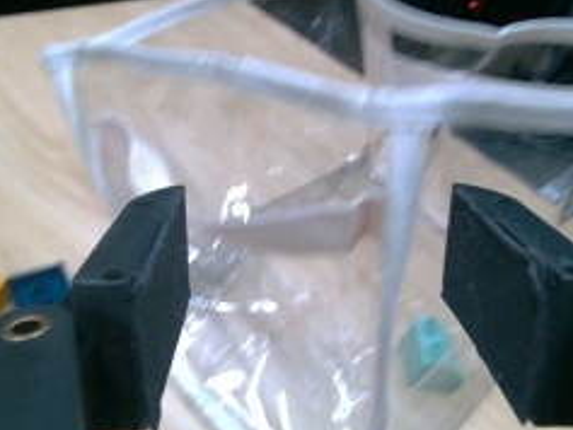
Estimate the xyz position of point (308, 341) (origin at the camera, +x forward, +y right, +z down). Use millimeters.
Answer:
(322, 13, 76)

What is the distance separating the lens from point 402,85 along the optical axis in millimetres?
307

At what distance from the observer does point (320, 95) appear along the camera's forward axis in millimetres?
165

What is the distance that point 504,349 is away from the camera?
0.271 ft

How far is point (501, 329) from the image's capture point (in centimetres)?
8.3

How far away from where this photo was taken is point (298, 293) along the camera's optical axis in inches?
13.63

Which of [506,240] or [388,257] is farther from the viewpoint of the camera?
[388,257]

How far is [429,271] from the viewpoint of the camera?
390 millimetres

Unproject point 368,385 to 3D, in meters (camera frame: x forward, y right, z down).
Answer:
(0.311, 0.047, 0.098)

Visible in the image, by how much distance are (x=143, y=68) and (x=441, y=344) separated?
226 mm

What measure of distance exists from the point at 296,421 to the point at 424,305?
5.06 inches

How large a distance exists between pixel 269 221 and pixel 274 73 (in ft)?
0.167

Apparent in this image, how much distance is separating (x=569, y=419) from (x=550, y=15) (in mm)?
1714

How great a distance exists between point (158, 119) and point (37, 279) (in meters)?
0.125

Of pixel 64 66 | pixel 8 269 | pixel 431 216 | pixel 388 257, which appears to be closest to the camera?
pixel 388 257

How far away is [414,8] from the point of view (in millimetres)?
1538

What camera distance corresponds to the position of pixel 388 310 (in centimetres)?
17.3

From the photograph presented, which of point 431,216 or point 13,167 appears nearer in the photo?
point 13,167

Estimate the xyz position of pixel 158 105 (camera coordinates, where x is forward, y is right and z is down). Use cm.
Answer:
(24.5, -6.1, -5.2)

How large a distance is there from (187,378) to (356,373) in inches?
3.89

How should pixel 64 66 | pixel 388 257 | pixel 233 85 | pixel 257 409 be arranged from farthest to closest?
pixel 257 409, pixel 64 66, pixel 233 85, pixel 388 257

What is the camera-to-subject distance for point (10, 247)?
32.2 cm

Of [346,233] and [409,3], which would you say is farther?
[409,3]
